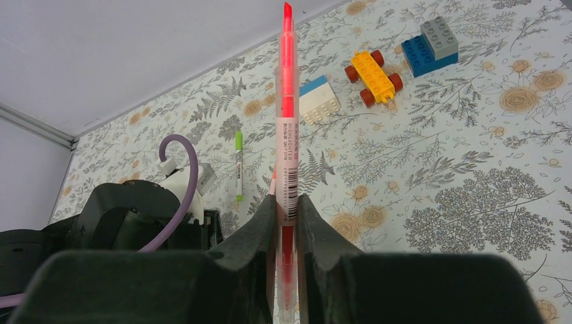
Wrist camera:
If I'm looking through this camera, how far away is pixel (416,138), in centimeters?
41.0 centimeters
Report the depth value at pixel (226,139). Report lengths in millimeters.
580 millimeters
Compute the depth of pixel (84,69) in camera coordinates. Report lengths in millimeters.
712 millimeters
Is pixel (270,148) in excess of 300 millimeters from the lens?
yep
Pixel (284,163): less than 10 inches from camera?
yep
